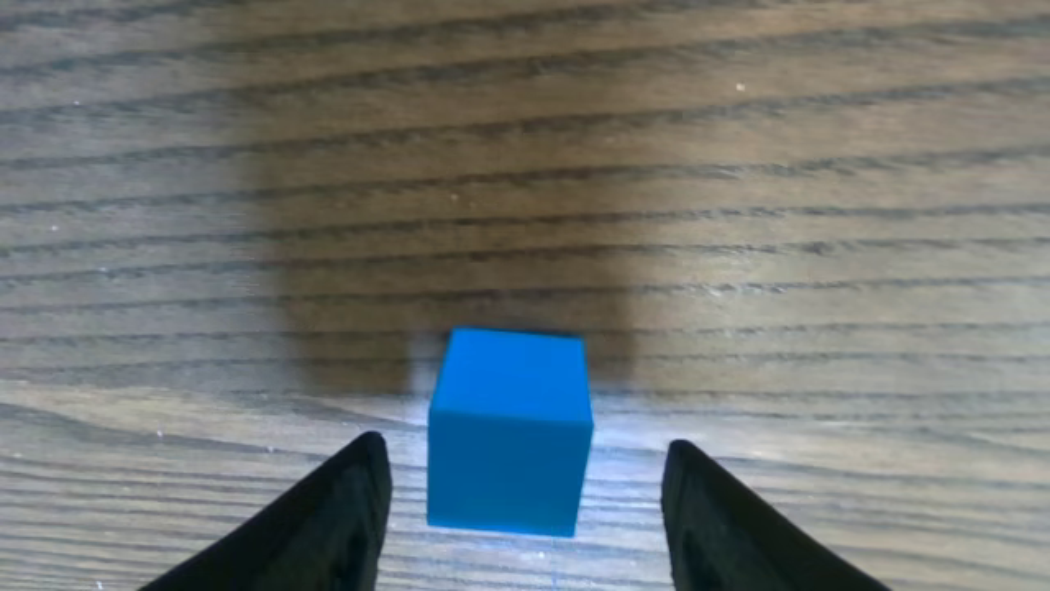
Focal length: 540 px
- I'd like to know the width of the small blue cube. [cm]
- 2.4 cm.
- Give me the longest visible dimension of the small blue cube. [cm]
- 3.5 cm.
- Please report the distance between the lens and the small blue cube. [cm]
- 8.2 cm.
